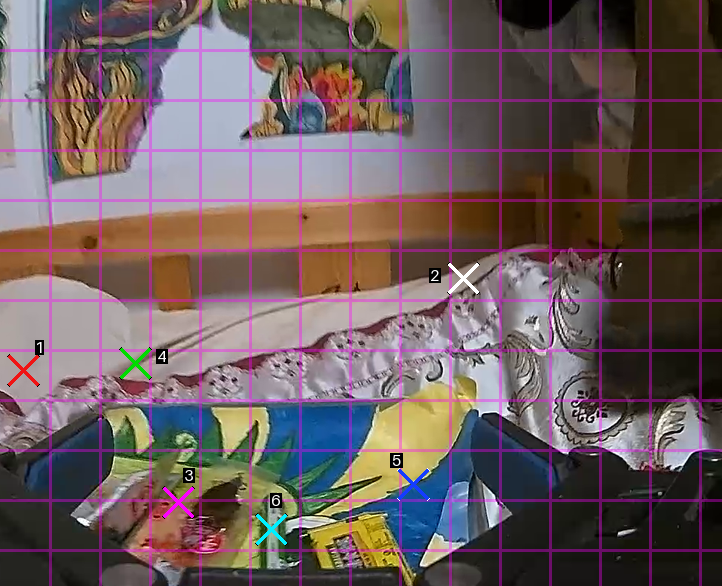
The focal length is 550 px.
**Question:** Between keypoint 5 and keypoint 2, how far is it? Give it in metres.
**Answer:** 0.309 m.

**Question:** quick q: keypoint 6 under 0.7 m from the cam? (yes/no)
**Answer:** Yes.

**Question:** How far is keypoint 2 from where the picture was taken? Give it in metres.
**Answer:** 0.653 m.

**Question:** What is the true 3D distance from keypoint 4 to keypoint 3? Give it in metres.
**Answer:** 0.249 m.

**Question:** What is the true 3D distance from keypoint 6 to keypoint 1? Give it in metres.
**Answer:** 0.396 m.

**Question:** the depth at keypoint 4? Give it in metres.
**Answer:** 0.582 m.

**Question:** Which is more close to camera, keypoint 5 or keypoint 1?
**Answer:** Keypoint 5.

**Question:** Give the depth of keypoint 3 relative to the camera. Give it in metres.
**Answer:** 0.376 m.

